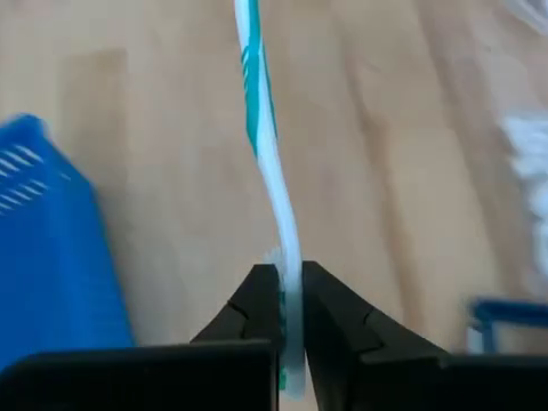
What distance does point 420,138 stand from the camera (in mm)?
200

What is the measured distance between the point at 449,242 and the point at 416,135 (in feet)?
0.193

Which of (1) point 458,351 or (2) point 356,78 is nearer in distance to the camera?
(1) point 458,351

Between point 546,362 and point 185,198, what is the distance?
0.624 feet

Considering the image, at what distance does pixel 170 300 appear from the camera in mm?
195

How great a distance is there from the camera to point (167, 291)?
19.7cm

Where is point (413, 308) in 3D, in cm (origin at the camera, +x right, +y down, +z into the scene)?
(6.7, 5.0, 18.0)

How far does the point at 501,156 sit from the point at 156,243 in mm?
188

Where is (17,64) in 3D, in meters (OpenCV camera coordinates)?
(-0.181, -0.099, 0.251)

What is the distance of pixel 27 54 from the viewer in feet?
0.826

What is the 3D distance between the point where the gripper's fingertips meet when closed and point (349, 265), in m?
0.086

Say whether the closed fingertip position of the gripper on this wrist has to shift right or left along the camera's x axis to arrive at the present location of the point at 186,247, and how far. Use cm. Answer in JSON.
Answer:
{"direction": "left", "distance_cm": 5.3}

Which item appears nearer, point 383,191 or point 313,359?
point 313,359

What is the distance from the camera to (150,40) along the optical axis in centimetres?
24.0

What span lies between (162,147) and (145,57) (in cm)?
6.7

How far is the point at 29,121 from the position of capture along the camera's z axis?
16.9 centimetres

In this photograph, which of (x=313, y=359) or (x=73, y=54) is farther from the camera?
(x=73, y=54)

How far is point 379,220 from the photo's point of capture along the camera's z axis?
0.631 ft

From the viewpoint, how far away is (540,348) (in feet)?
0.552

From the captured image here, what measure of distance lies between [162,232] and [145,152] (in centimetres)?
5.1

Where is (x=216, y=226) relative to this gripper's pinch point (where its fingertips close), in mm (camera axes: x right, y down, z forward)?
(-37, -9, 93)

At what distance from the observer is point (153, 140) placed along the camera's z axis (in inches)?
8.70

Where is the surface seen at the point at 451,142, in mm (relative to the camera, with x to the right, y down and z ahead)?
(93, -33, 198)

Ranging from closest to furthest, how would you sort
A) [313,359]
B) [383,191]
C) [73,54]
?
1. [313,359]
2. [383,191]
3. [73,54]

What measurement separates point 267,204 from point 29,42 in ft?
0.699

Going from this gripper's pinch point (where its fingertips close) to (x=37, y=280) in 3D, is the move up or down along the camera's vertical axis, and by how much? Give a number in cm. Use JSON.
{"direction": "down", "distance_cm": 2.3}

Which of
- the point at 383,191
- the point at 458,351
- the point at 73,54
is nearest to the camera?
the point at 458,351
